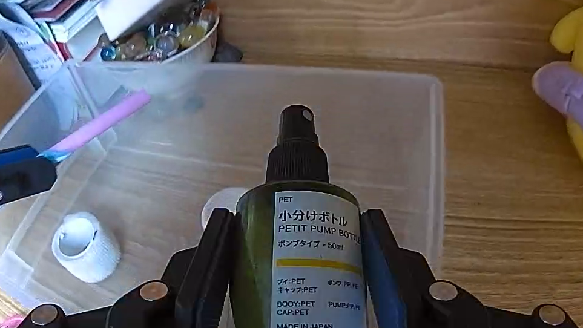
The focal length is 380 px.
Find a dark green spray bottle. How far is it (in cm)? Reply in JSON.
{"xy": [296, 282], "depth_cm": 8.5}
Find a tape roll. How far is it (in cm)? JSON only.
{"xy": [84, 250], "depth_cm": 17.7}
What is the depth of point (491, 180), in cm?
21.2
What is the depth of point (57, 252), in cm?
17.9
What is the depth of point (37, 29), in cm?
24.7
